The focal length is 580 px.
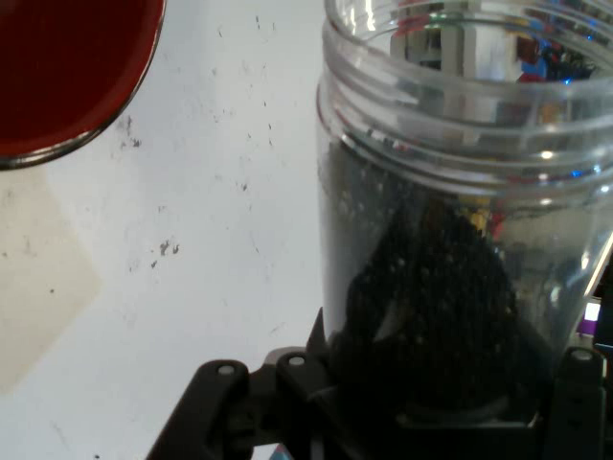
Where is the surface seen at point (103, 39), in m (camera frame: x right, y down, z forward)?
(-0.074, -0.069, 0.214)

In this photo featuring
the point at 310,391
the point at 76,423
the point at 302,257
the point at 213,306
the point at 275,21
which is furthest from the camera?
the point at 302,257

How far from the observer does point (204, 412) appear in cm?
11.0

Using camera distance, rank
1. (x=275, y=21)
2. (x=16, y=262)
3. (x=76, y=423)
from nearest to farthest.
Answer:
(x=16, y=262)
(x=76, y=423)
(x=275, y=21)

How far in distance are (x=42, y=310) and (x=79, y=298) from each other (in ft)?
0.067

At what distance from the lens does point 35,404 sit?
0.843 feet

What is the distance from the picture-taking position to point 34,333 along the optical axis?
0.253 m

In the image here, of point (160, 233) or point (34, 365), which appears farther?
point (160, 233)

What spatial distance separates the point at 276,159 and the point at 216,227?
3.60 inches

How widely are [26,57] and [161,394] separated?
206 millimetres

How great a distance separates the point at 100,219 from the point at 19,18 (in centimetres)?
9.9

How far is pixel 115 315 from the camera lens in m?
0.297

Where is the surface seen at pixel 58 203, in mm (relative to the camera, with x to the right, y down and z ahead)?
(-110, -11, 259)

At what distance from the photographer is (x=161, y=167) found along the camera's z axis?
31.9 centimetres

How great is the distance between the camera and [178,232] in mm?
338

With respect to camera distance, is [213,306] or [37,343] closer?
[37,343]

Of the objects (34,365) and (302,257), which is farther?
(302,257)

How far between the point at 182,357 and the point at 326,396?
10.12 inches

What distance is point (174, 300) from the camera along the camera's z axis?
1.120 ft

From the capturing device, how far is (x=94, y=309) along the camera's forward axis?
284 mm

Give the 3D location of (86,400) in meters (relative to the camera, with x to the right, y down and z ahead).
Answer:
(-0.107, 0.083, 0.285)

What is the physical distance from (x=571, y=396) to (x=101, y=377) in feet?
0.788

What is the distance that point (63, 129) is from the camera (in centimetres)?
18.6
